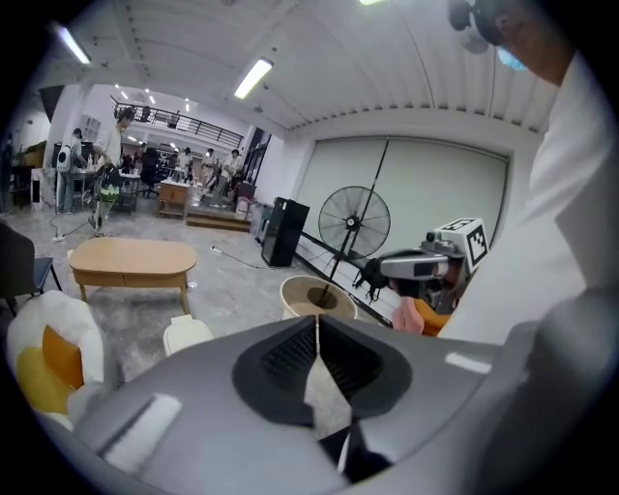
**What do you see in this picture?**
Past the dark gripper jaws there is a large indoor room with a wooden table, a white seat with orange and yellow cushions, a big black fan, a person close by on the right, and several people in the background.

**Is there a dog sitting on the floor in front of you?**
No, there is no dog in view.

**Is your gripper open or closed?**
Closed, or nearly so

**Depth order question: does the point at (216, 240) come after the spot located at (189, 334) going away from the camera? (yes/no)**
Yes.

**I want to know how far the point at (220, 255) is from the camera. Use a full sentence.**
The distance between the lens and the point at (220, 255) is 1.93 meters.

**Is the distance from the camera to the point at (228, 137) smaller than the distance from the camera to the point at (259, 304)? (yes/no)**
No.

